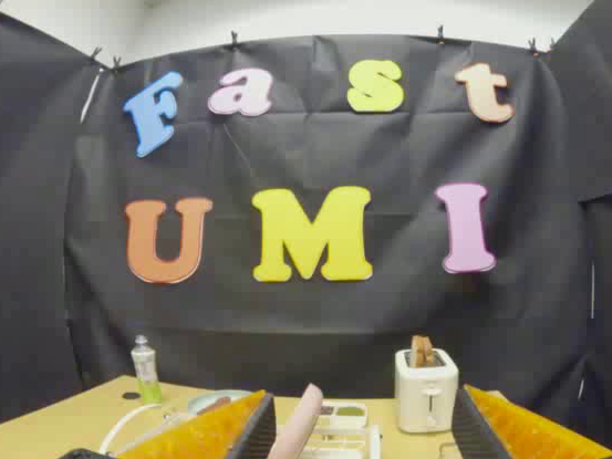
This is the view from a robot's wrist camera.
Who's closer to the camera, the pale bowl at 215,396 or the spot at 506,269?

The pale bowl at 215,396.

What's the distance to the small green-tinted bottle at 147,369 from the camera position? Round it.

72 cm.

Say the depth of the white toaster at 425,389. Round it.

60 cm.

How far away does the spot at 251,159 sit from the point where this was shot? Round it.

110 cm.

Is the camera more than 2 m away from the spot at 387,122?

No.

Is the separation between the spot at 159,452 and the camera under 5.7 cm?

No.

